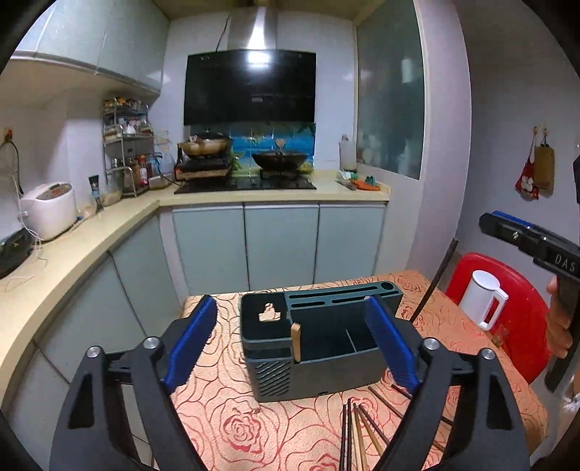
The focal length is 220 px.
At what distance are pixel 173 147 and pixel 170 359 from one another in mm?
1610

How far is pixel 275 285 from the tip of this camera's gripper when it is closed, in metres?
1.130

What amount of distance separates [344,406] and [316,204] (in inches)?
36.01

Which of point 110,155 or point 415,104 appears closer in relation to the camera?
point 415,104

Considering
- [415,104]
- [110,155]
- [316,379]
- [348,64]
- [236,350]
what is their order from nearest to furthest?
[316,379], [236,350], [415,104], [110,155], [348,64]

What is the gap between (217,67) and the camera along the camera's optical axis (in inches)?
40.76

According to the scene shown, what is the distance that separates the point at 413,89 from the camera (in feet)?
2.409

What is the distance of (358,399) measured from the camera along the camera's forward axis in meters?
0.271

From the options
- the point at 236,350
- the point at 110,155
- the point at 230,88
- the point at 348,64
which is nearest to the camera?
the point at 236,350

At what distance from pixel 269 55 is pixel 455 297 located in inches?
66.92

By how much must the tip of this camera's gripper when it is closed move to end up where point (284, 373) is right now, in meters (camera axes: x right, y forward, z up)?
(-0.006, 0.104, -0.125)

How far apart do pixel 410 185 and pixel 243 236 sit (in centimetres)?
84.2

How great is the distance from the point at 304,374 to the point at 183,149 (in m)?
1.222

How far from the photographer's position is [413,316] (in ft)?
0.807

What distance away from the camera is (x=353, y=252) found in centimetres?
121.8

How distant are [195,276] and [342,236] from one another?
831mm

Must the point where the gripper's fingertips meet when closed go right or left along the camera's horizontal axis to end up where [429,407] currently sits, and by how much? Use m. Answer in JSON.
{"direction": "right", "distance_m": 0.041}

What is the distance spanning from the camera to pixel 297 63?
1.099 meters

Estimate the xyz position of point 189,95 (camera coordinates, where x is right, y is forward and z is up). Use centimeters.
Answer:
(-63.1, 108.6, 91.7)

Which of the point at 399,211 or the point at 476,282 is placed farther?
the point at 399,211

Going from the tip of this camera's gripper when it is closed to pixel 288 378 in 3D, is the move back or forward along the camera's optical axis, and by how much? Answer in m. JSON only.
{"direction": "forward", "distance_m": 0.110}

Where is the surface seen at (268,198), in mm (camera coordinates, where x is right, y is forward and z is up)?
(-97, 1028, 194)

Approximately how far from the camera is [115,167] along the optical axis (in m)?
0.914

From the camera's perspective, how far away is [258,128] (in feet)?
4.472

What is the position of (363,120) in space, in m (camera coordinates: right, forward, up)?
(0.504, 1.305, 0.813)

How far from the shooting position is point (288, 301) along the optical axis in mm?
256

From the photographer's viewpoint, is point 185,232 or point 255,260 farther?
point 255,260
